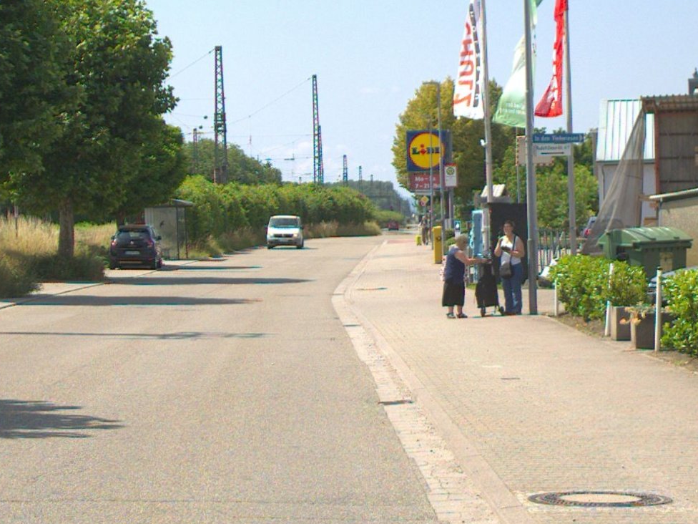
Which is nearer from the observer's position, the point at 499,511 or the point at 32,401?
the point at 499,511

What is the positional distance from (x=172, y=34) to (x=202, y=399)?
174 feet

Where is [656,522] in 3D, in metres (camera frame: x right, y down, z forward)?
(1.57, 1.31, 12.51)

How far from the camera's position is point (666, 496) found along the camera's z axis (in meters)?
13.7

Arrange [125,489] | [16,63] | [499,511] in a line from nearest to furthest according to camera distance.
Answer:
[499,511], [125,489], [16,63]

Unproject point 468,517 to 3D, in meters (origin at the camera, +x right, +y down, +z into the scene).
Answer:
(0.64, 1.37, 13.22)

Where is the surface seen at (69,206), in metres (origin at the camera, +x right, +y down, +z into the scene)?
(-8.52, -1.68, 74.50)

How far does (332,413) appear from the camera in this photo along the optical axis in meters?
20.4

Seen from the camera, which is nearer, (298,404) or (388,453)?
(388,453)

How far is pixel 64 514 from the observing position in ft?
43.3

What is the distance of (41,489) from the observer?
14.4 m

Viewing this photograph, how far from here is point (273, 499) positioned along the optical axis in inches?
552

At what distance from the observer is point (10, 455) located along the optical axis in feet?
53.9

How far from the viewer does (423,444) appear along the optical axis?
1770 cm

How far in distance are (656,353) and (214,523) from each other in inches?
648

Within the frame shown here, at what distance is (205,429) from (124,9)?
53.9 metres

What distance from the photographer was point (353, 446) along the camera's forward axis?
686 inches

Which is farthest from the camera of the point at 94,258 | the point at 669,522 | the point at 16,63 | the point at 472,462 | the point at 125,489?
the point at 94,258

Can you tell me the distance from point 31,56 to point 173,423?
35.7m

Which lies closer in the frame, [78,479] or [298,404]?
[78,479]

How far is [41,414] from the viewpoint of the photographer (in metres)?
20.0

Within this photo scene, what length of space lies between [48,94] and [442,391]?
33.5 meters

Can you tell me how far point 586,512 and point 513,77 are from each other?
46.6 m
